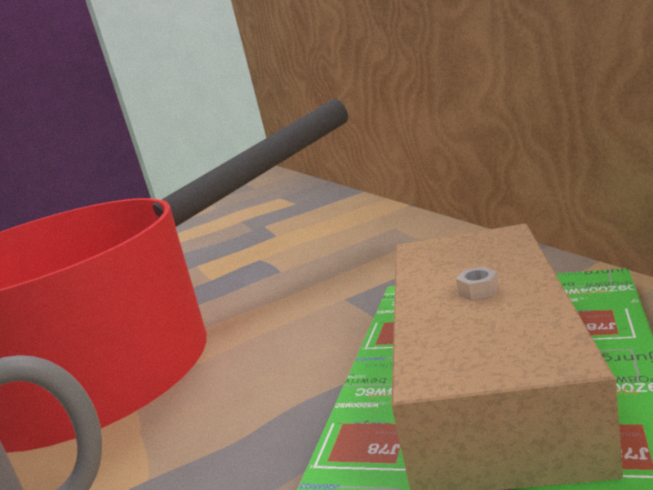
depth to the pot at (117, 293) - 340 millimeters
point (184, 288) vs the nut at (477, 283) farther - point (184, 288)
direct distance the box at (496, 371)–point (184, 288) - 231 millimeters
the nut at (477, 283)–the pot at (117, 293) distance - 196 millimeters
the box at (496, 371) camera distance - 219 millimeters
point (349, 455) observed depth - 261 millimeters
